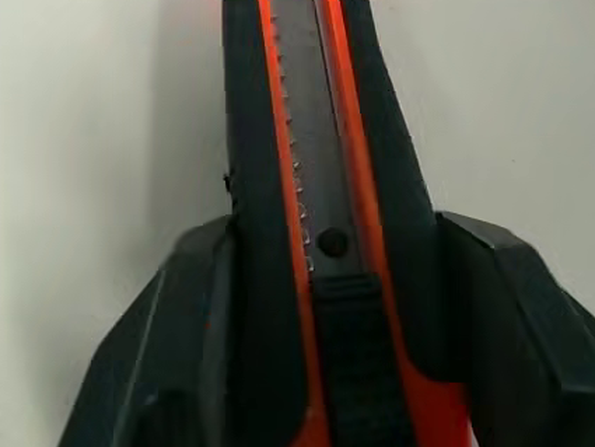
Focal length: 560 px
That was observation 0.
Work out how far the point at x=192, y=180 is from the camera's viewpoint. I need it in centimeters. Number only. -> 11
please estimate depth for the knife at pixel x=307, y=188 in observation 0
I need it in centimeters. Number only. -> 10
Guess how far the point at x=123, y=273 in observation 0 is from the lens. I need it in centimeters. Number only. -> 10
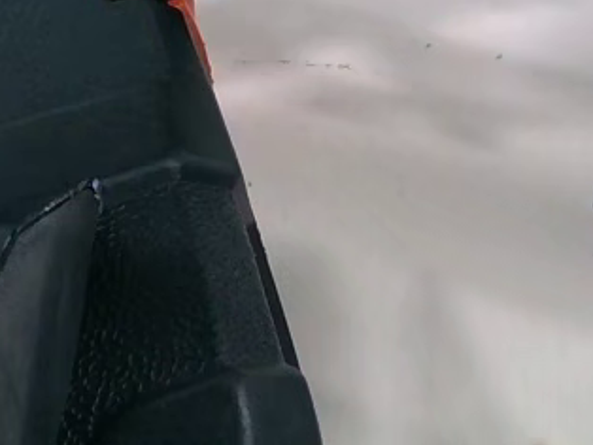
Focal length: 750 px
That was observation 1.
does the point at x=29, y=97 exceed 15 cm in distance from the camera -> No
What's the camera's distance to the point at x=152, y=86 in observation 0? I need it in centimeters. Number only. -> 11
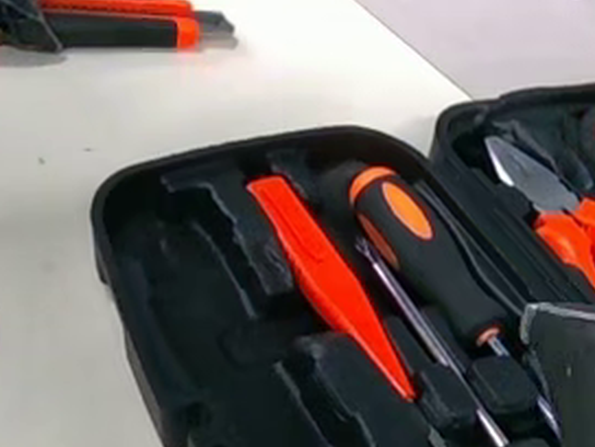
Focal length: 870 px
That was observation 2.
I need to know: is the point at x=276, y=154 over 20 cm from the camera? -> Yes
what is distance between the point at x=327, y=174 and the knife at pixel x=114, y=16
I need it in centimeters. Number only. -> 13
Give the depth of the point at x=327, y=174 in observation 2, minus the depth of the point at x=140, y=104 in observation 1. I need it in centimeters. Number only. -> 23
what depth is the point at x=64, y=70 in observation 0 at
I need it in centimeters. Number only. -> 12
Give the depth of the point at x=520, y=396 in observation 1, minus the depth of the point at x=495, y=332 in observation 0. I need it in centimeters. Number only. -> 8
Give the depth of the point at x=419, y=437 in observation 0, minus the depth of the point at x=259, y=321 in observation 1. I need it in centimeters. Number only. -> -2
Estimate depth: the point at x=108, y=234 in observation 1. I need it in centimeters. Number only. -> 10
